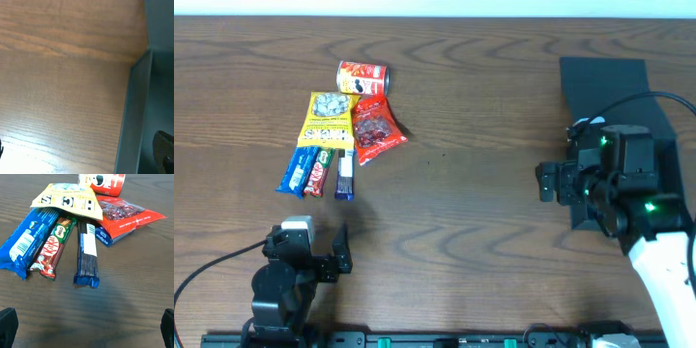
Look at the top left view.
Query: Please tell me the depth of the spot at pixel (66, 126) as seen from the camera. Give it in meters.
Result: 0.252 meters
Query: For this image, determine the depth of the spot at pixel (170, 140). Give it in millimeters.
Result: 82 millimeters
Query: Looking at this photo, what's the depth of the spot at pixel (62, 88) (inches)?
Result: 10.3 inches
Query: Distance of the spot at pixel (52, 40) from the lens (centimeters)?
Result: 27.6 centimeters
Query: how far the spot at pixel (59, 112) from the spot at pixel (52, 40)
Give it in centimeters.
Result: 12.8 centimeters
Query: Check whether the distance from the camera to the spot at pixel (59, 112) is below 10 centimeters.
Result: no
